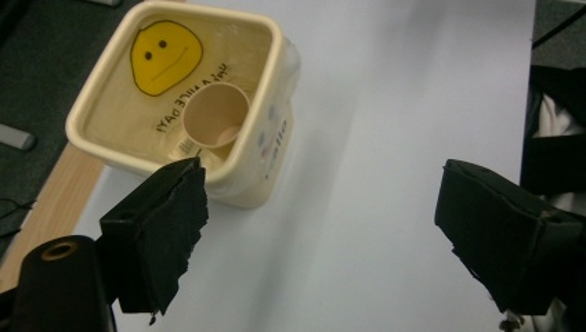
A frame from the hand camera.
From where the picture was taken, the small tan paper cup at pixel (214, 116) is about 35 centimeters away.
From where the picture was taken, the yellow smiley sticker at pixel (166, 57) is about 32 centimeters away.
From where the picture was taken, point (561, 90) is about 39 centimeters away.
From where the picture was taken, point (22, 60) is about 145 centimeters away.
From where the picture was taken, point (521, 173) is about 35 centimeters away.
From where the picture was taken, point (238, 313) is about 32 centimeters away.
